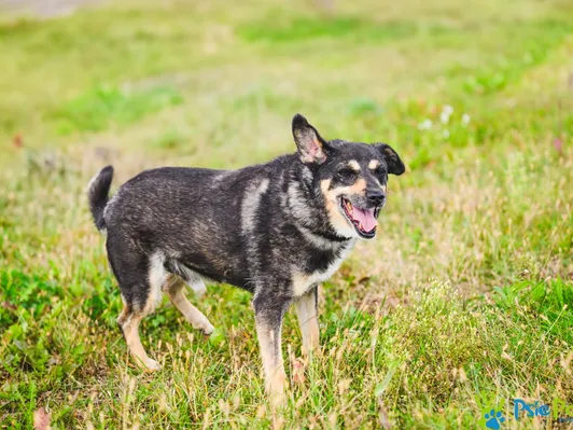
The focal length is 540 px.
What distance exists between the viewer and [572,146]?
22.8 feet

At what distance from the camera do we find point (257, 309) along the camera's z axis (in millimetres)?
3912

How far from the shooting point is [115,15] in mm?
27936

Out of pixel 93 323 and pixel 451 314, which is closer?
pixel 451 314

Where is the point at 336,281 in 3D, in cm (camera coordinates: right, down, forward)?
(48, 65, 526)

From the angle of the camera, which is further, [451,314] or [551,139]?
[551,139]

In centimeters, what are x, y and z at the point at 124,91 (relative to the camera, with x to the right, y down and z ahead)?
(-463, -354, 1539)

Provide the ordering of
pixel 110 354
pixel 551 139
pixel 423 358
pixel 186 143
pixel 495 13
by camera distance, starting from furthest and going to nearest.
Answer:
pixel 495 13 → pixel 186 143 → pixel 551 139 → pixel 110 354 → pixel 423 358

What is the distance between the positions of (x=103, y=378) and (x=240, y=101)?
30.1 feet

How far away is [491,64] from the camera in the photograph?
13.4 m

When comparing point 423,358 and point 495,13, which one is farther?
point 495,13

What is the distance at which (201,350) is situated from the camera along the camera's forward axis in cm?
418

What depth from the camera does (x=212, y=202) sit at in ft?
13.9

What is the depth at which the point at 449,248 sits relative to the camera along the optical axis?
519 cm

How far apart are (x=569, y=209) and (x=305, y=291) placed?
2.98m

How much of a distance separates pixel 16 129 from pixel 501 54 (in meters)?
12.9

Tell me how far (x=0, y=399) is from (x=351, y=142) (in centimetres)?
319

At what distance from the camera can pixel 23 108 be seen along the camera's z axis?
51.1 ft

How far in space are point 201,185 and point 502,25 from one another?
2292 centimetres

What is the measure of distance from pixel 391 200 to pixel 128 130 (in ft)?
23.1

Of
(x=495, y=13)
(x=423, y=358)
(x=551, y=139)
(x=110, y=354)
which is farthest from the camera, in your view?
(x=495, y=13)

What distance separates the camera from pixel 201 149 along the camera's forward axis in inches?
383

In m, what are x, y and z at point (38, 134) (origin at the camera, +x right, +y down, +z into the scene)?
(-5.94, -1.93, 12.84)
